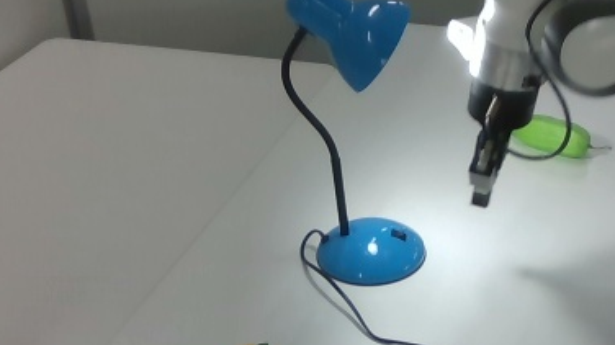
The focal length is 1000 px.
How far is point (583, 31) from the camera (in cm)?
91.0
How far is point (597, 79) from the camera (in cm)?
92.7
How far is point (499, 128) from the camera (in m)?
1.101
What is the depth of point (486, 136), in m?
1.111
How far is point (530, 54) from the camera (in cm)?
103.2
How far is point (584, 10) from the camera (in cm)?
91.0
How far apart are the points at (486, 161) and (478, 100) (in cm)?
6.8
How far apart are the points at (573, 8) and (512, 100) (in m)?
0.171
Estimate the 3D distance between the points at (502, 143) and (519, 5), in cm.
18.0
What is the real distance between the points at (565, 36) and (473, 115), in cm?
20.3
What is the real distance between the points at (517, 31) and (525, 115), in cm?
10.9
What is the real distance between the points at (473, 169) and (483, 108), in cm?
6.8
